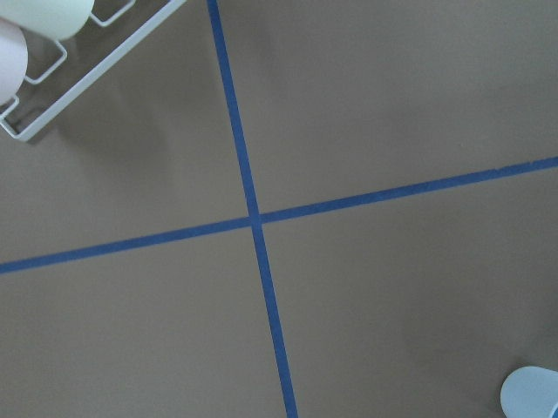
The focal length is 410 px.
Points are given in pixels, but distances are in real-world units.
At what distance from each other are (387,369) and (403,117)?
23.7 centimetres

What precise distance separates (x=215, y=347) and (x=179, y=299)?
0.06 meters

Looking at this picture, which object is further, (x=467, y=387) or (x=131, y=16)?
(x=131, y=16)

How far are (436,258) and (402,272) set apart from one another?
1.36 inches

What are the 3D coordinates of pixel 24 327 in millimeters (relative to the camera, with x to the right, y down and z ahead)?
(-240, 110, 381)

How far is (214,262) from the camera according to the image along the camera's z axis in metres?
0.38

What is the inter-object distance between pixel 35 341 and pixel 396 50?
442 millimetres

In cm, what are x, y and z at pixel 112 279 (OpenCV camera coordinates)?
(-15.8, 6.4, 38.3)

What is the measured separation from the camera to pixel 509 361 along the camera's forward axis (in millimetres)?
372

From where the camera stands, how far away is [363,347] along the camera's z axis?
0.38 m

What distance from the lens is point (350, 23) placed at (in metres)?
0.40

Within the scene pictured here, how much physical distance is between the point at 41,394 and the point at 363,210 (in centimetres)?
34.8

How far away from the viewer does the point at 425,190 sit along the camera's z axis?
384 mm

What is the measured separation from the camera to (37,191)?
1.279 ft

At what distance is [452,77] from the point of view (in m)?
0.39

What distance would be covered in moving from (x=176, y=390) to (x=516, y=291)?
1.078ft

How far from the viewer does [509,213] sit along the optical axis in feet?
1.25

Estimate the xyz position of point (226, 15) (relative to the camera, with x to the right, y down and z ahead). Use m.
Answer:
(-0.052, -0.193, 0.399)

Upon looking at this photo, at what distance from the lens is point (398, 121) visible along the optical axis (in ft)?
1.28
